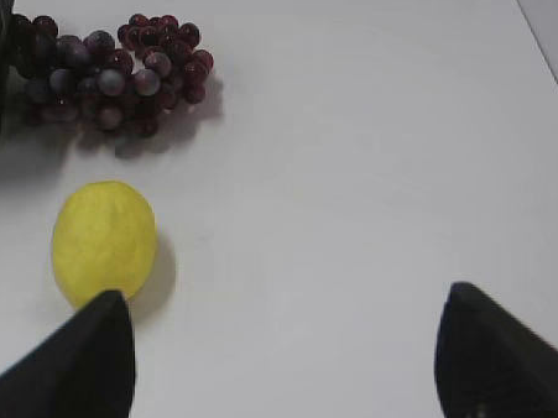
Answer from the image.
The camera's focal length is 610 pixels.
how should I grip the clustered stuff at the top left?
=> Close gently around the bunch with low force so nothing gets crushed or pulled off.
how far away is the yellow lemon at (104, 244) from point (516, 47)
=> 42.1 cm
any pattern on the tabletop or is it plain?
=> Plain, no visible pattern
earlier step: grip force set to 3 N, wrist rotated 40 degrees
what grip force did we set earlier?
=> 3 N
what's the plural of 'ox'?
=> Oxen
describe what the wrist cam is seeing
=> A bunch of dark red grapes and a yellow lemon-like fruit sit on a pale surface, with two dark gripper tips at the bottom and a dark object at the left edge.
